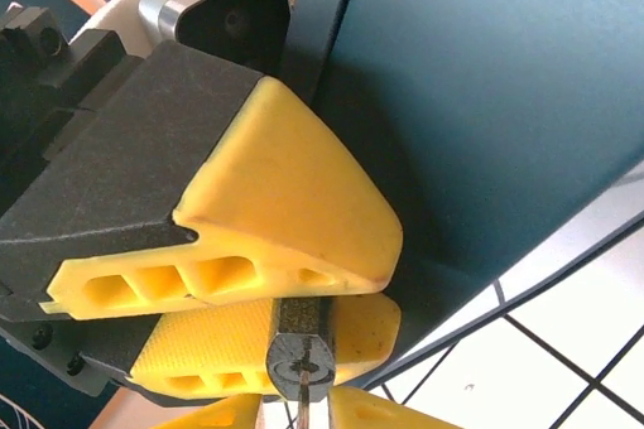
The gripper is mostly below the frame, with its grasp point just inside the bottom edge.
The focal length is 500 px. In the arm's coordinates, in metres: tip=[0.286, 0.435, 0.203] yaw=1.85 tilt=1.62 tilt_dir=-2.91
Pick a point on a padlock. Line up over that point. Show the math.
Padlock: at (298, 351)
Going straight down, the gripper lands at: (293, 416)
Error right in the image ≈ 0.010 m
Error up in the image ≈ 0.002 m
Image right, in the arm's axes = (cos(yaw), sin(yaw)) = (cos(1.85), sin(1.85)) = (-0.276, 0.961)
Image up, in the arm's axes = (-sin(yaw), cos(yaw)) = (-0.961, -0.276)
Move = error right × image right + error up × image up = 0.010 × (-0.276, 0.961) + 0.002 × (-0.961, -0.276) = (-0.005, 0.009) m
New position = tip + move = (0.286, 0.435) + (-0.005, 0.009) = (0.281, 0.444) m
Distance to move = √((-0.005)² + 0.009²) = 0.010 m
Lined up already (within 0.02 m)? 0.010 < 0.02, so yes
